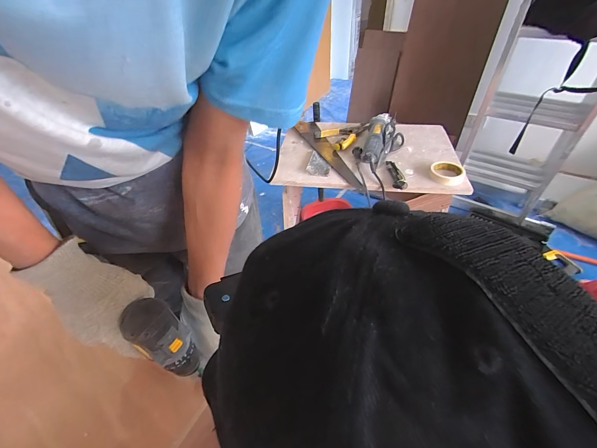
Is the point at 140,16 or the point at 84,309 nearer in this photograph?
the point at 140,16

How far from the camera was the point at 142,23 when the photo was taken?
0.513 ft

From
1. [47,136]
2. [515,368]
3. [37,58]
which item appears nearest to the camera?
[515,368]

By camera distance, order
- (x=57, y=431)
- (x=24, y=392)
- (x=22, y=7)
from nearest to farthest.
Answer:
(x=22, y=7) < (x=57, y=431) < (x=24, y=392)

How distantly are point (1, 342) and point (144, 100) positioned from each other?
0.703 meters

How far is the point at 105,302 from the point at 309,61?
12.87 inches

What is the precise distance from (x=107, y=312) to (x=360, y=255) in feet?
1.099

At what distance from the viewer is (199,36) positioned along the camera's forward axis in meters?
0.189

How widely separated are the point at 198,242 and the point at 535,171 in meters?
1.434

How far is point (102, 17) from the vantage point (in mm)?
147

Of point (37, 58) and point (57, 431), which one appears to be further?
point (57, 431)

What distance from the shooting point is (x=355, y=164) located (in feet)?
3.010

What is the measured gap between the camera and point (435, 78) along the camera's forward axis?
1.449 m

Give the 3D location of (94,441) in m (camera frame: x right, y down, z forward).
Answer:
(-0.325, 0.346, 0.448)

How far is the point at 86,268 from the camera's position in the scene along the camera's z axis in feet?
1.024

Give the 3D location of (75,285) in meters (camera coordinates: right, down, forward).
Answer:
(-0.240, 0.066, 0.302)

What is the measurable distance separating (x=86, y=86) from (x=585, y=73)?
157.1 cm

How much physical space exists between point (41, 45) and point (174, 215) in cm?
29.4

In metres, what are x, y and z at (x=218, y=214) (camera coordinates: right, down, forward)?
(-0.107, -0.013, 0.379)

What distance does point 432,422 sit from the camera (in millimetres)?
66

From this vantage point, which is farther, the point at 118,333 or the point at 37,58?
the point at 118,333

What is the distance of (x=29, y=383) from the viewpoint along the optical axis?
1.713 feet

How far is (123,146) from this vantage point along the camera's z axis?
26.7cm
